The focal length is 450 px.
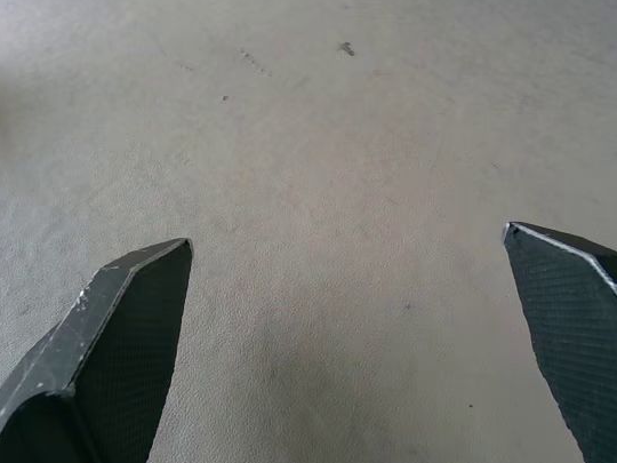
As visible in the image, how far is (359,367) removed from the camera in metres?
0.103

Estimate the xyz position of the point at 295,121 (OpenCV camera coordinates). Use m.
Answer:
(-0.004, -0.036, 0.148)

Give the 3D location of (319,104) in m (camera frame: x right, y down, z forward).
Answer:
(0.004, -0.043, 0.153)

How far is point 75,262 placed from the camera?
0.374 ft

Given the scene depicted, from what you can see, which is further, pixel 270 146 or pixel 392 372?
pixel 270 146

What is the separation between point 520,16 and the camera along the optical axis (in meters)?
0.192

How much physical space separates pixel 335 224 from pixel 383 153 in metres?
0.032

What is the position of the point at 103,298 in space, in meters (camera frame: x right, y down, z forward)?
(-0.031, 0.010, 0.068)

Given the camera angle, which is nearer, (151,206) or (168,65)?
(151,206)

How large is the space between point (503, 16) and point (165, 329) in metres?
0.188

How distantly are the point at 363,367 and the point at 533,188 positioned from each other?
7.8 centimetres

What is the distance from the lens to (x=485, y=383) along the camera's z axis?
10.0cm

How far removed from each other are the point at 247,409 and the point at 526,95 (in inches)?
5.62

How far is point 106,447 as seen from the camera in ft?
0.207

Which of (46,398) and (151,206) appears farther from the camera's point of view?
(151,206)

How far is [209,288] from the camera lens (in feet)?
0.369

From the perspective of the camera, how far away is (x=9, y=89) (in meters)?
0.149

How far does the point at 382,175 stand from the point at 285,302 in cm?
5.1

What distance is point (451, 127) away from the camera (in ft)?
0.493

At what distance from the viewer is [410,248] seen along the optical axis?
4.83 inches

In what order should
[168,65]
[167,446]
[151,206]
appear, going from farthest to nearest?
1. [168,65]
2. [151,206]
3. [167,446]

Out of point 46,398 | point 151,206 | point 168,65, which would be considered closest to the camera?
point 46,398
